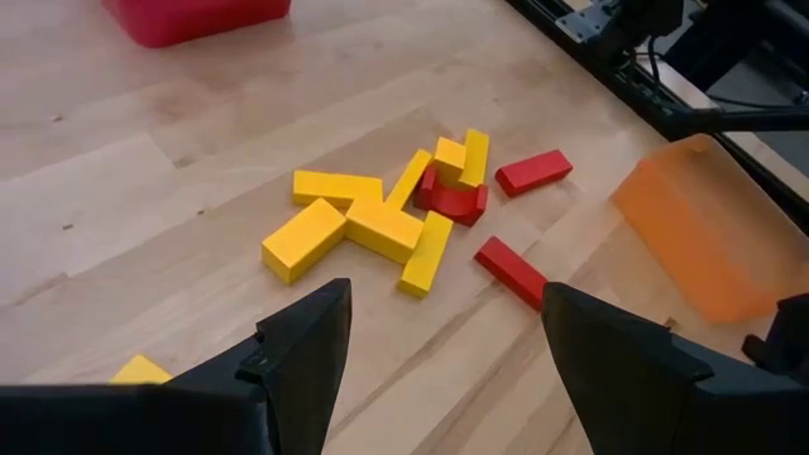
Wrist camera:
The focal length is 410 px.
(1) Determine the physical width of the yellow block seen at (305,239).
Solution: 3.5 centimeters
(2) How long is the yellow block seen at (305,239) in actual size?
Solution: 6.5 centimeters
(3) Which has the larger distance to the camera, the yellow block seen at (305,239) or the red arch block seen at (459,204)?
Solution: The red arch block
